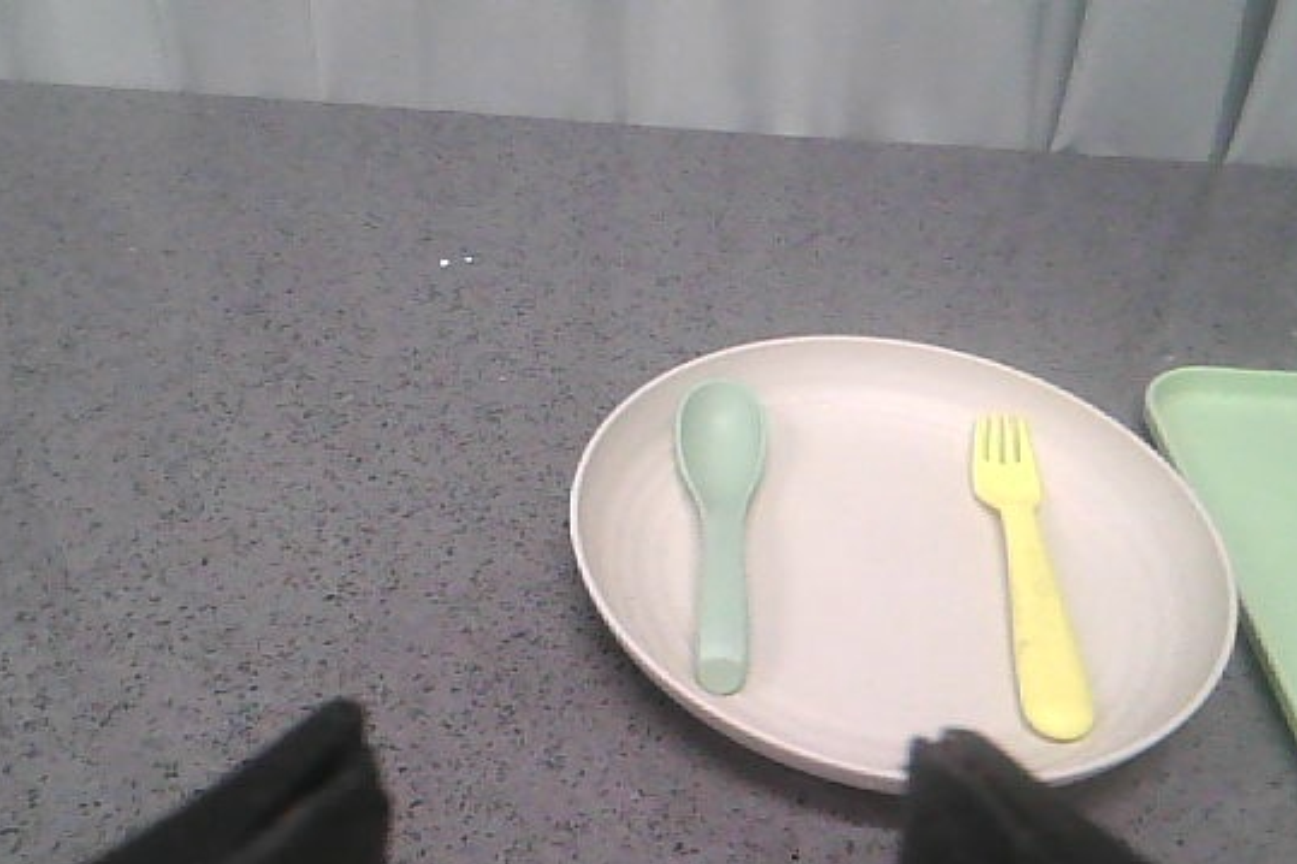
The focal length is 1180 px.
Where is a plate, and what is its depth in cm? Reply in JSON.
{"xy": [879, 638], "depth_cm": 40.2}
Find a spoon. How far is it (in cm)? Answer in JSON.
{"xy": [720, 427], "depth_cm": 45.6}
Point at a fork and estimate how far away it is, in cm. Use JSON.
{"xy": [1050, 675], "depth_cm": 37.9}
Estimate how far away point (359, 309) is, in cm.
54.2
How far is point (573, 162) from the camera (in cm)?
67.1
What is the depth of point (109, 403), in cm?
47.8
